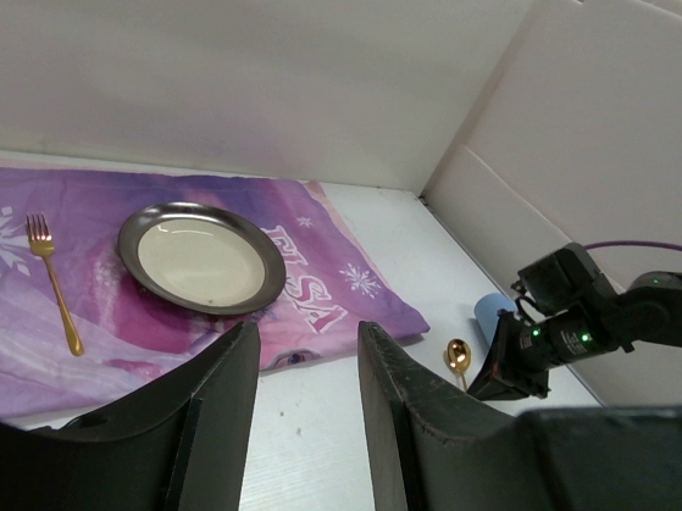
Distance of the cloth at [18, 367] from the gripper fingertips?
[a] 6.4 cm
[b] 12.0 cm
[c] 41.5 cm
[d] 22.3 cm
Answer: c
